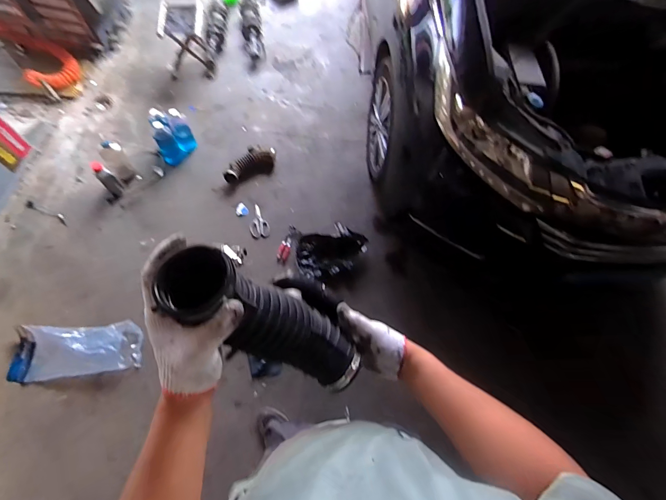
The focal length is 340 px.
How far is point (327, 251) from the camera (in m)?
1.694
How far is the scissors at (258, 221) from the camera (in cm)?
182.3
